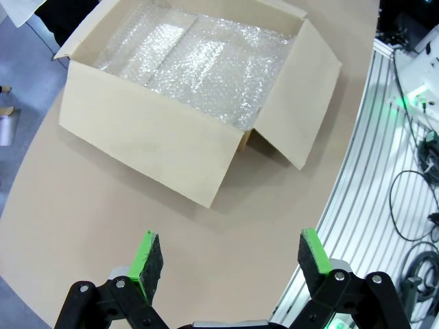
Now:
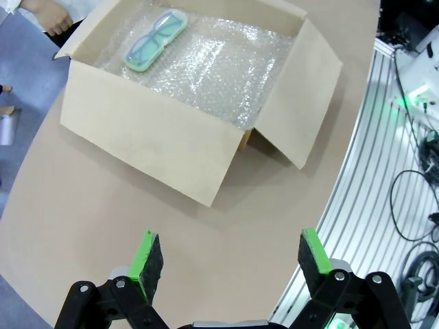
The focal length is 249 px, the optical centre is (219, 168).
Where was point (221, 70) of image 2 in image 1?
[222, 71]
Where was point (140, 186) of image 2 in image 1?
[140, 187]
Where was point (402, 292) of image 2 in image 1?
[401, 292]
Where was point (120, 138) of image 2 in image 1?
[120, 138]
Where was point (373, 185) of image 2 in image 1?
[372, 185]
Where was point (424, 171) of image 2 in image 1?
[423, 171]
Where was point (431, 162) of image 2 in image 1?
[430, 162]
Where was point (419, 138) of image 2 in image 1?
[418, 138]
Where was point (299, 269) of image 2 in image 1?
[299, 269]
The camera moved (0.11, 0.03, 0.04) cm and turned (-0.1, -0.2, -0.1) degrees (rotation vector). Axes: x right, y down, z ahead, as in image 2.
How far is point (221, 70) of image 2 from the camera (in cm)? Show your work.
In image 1: (222, 71)
Lens distortion: too large to triangulate
Depth ≈ 44.6 cm
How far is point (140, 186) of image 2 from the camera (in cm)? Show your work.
In image 1: (140, 187)
Lens distortion: small
Corrected for the turn = (140, 187) rotated by (0.1, 0.2, 0.1) degrees = (141, 186)
Shift in x = 141 − 140 = 1 px, too small to triangulate
Depth ≈ 41.5 cm
